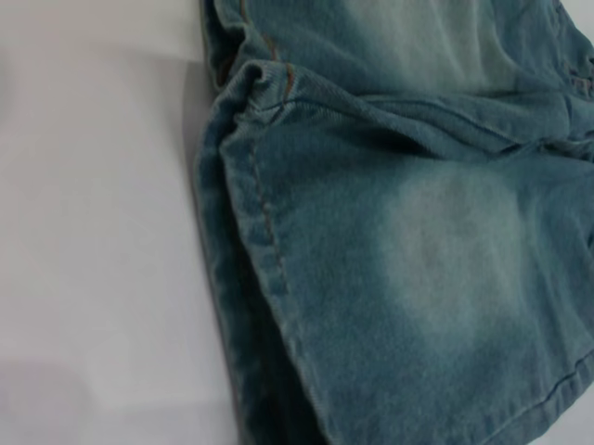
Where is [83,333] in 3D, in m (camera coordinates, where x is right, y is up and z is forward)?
(-0.048, -0.025, 0.131)

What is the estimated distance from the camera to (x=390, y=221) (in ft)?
0.763

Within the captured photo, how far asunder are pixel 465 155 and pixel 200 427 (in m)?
0.176

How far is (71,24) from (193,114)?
0.040 metres

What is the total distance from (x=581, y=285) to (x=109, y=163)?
0.370 meters

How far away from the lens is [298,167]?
194 mm

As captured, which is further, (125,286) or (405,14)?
(405,14)

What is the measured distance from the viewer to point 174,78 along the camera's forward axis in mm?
168

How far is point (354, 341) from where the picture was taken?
198mm

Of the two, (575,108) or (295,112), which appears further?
(575,108)

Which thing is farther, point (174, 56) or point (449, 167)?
point (449, 167)

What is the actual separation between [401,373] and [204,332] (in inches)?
3.65

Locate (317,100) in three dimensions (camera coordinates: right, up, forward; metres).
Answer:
(0.009, 0.041, 0.185)

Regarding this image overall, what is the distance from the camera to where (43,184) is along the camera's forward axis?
0.133 m

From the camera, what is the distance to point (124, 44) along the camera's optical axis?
6.24 inches

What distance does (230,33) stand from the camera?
0.606 ft

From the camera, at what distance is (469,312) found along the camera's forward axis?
0.874ft

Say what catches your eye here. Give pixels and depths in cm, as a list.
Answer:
- hem [264, 233]: 17.5 cm
